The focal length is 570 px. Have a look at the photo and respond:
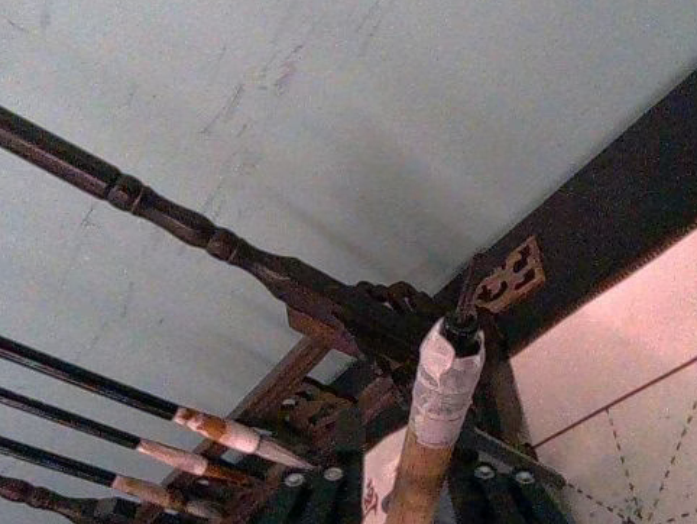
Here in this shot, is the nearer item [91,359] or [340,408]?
[340,408]

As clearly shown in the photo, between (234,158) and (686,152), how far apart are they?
240 millimetres

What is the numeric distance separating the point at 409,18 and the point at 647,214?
0.149m

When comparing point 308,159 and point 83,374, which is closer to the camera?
point 83,374

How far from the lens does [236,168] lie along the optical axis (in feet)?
1.123

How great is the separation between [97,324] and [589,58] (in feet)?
1.277

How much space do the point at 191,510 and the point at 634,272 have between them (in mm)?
279

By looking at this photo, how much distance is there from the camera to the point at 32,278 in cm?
41.7

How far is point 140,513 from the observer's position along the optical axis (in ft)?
1.229

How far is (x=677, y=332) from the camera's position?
220 millimetres

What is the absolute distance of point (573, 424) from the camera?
245mm

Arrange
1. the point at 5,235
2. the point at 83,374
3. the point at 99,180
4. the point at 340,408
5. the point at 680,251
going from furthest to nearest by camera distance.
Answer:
1. the point at 5,235
2. the point at 340,408
3. the point at 83,374
4. the point at 680,251
5. the point at 99,180

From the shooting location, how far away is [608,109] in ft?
0.984

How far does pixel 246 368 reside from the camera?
478mm

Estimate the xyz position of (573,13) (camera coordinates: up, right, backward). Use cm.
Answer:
(12.1, 11.0, -26.8)

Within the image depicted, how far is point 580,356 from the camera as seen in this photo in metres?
0.257

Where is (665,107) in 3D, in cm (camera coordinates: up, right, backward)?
(8.0, 16.4, -28.3)

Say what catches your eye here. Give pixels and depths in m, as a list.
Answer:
- brush [440,385]: 0.140 m
